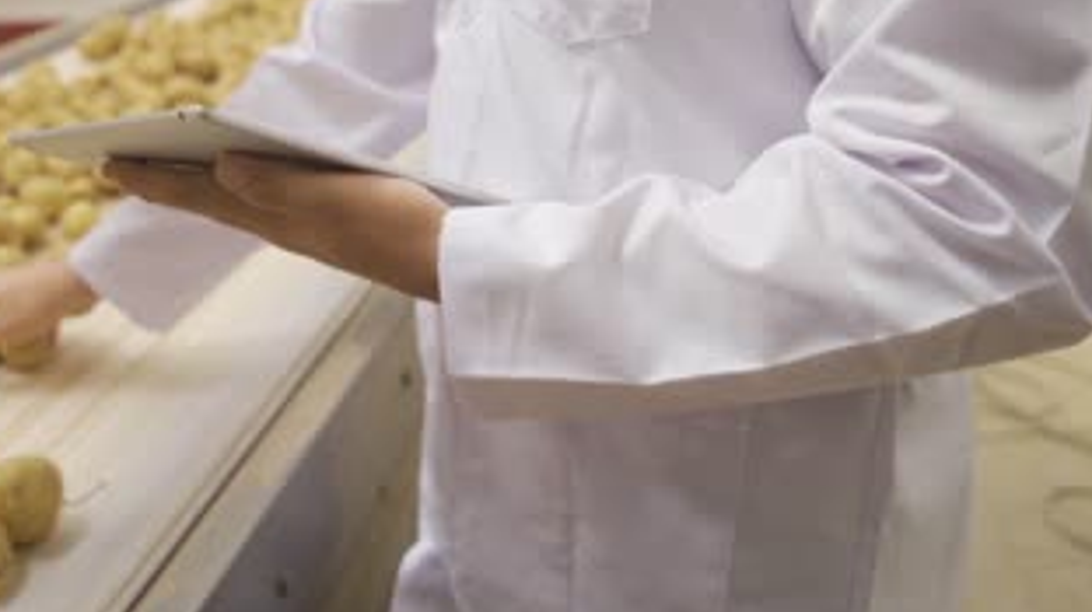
Operator: Estimate how far from the lens the tablet computer at (211,145) is. [cm] Just the number.
Robot: 67.0
Operator: Estimate how far from the lens the surface at (729,75) is. [cm] Just the number.
Robot: 67.5
Operator: Estimate how far from the lens the surface at (869,431) is. [cm] Just the number.
Robot: 69.1
Operator: Estimate how far from the lens the surface at (113,445) is. [cm] Just the number.
Robot: 96.4
Operator: Estimate how far from the lens the surface at (1023,166) is. [cm] Just the number.
Robot: 56.3
